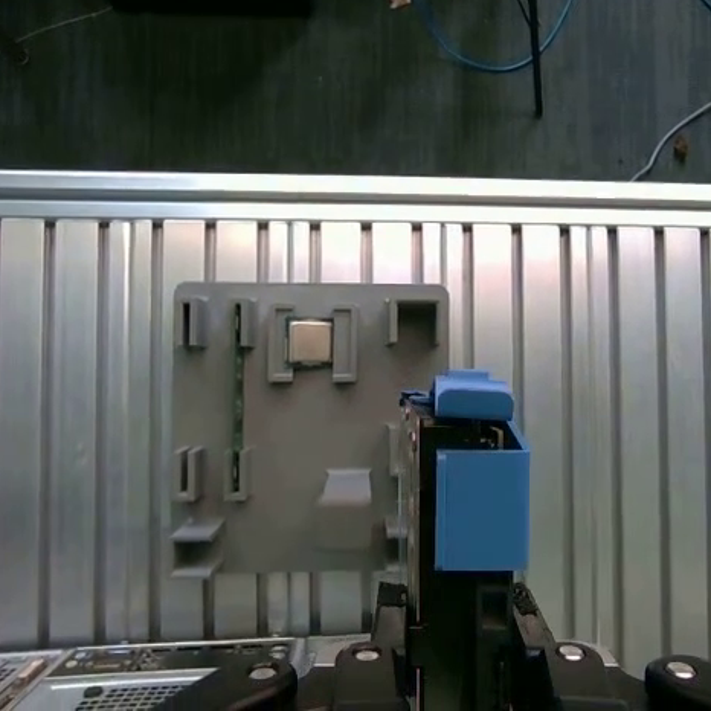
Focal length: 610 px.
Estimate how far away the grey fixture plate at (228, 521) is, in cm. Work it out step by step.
Physical span ≈ 21.3 cm
Edges: (307, 569), (310, 284)
Apparent span = √((310 − 307)² + (569 − 284)²) = 285 px
Distance from the camera = focal length × physical span / apparent span = 610 × 21.3 / 285 = 45.6 cm
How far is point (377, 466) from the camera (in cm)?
45.6
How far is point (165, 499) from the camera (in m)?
0.45
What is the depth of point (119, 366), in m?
0.45
